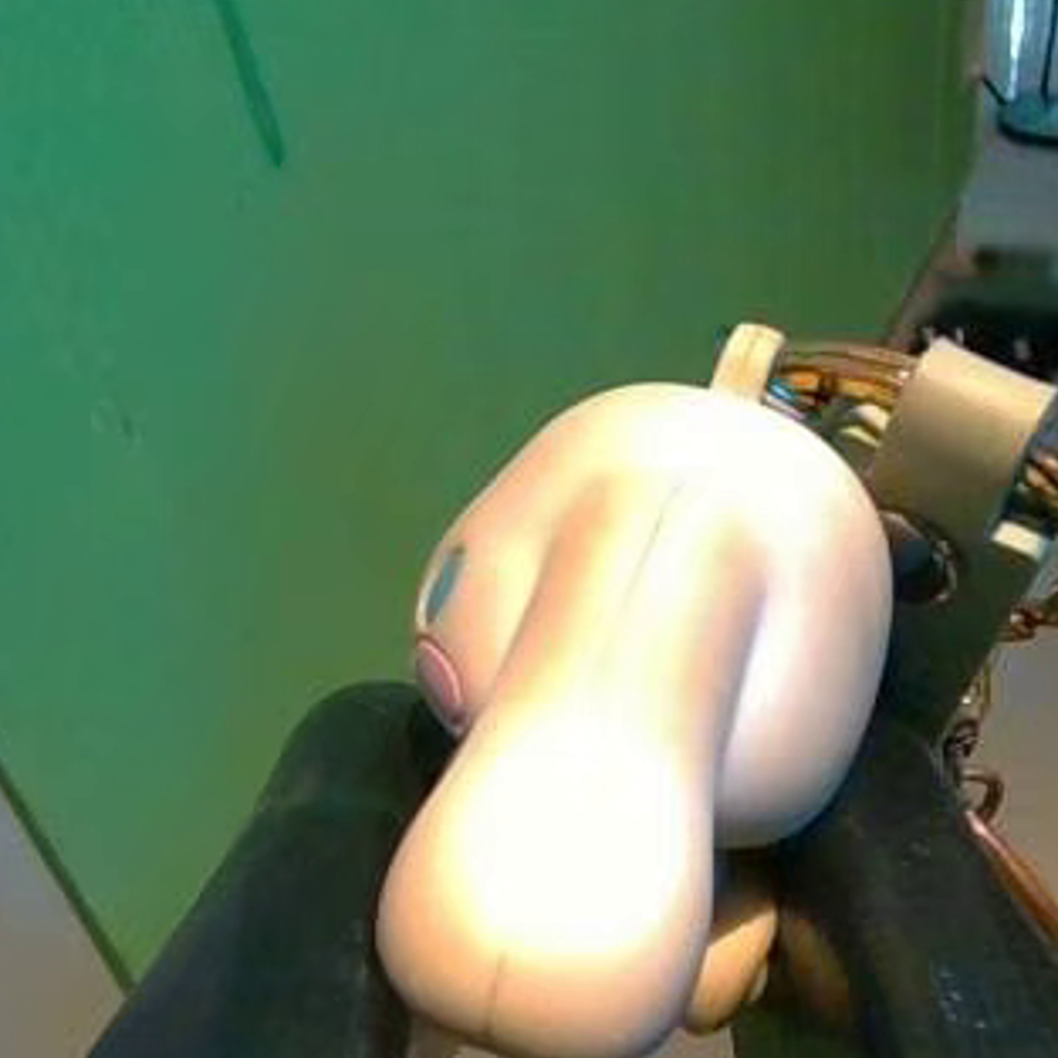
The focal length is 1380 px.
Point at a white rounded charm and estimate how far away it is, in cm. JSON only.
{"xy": [657, 606], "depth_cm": 7.0}
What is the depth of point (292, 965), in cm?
7.0
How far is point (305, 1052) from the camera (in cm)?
6.6
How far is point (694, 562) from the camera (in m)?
0.07
